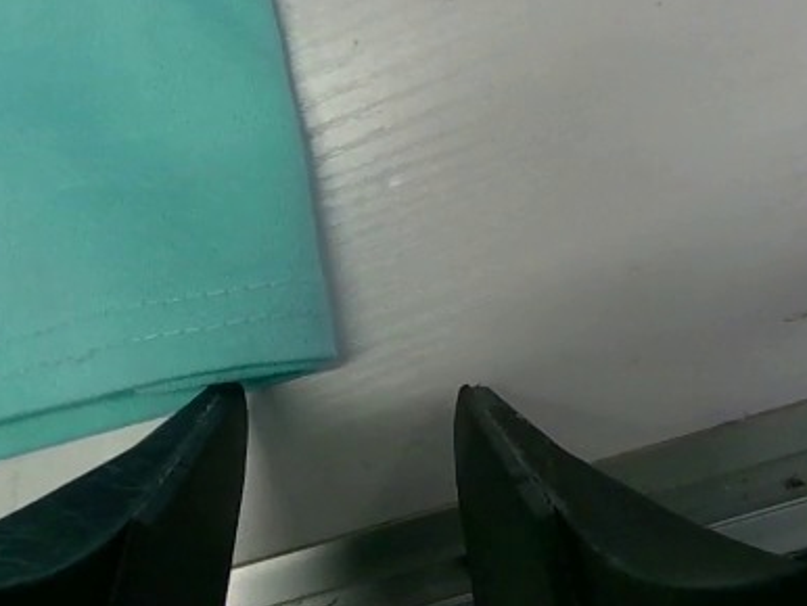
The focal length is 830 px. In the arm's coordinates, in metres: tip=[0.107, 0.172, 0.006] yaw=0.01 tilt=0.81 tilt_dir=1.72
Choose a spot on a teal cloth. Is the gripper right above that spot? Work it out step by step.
Teal cloth: pixel (3, 193)
Spot straight below the gripper: (341, 388)
Offset right in the image: about -0.063 m
Offset up in the image: about 0.037 m
Image right, in the arm's axes = (cos(yaw), sin(yaw)) = (cos(0.01), sin(0.01)) = (1.000, 0.010)
Image up, in the arm's axes = (-sin(yaw), cos(yaw)) = (-0.010, 1.000)
Move = offset right * image right + offset up * image up = -0.063 * (1.000, 0.010) + 0.037 * (-0.010, 1.000) = (-0.063, 0.036) m
New position = tip + move = (0.107, 0.172) + (-0.063, 0.036) = (0.044, 0.208) m
Length of the move = sqrt((-0.063)^2 + 0.036^2) = 0.073 m
Lined up (within 0.02 m)? 0.073 >= 0.02, so no
